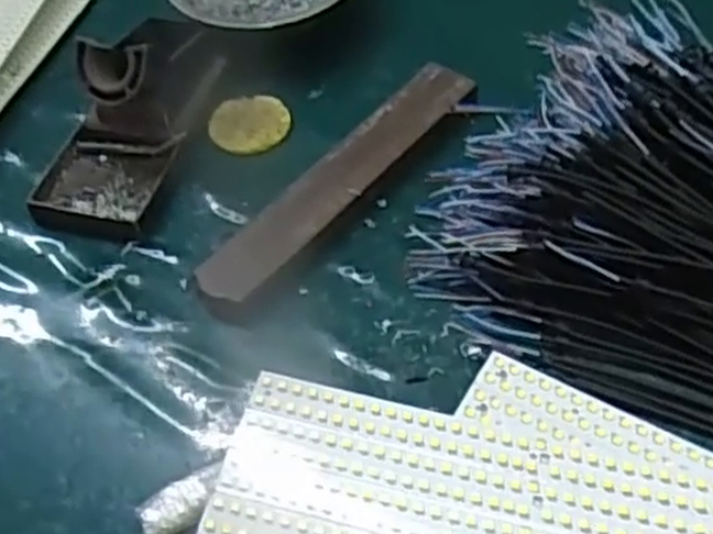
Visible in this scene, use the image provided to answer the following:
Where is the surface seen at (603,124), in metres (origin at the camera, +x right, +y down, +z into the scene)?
(0.115, -0.066, 0.413)

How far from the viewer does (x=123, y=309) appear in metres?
0.450

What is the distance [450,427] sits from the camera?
13.73 inches

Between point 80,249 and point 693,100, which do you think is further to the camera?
point 80,249

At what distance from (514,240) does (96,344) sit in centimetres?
21.1

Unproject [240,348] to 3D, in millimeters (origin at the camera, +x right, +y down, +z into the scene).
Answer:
(-57, 40, 429)

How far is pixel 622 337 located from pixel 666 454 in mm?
82

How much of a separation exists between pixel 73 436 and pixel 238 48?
0.266 m

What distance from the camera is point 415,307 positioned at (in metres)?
0.436

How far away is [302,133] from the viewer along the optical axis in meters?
0.526

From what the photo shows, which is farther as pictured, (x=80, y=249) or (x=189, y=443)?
(x=80, y=249)

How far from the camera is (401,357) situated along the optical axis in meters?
0.419

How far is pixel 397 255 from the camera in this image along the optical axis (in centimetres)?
45.7

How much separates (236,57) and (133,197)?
11.9 centimetres

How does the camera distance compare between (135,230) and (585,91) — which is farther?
(135,230)

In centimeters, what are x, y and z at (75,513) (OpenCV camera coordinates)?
(-12.1, 10.6, 37.9)

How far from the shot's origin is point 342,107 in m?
0.537

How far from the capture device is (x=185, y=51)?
1.771 feet

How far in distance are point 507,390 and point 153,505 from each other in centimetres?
15.6

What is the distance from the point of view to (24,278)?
462mm

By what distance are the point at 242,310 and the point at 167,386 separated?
0.053 metres
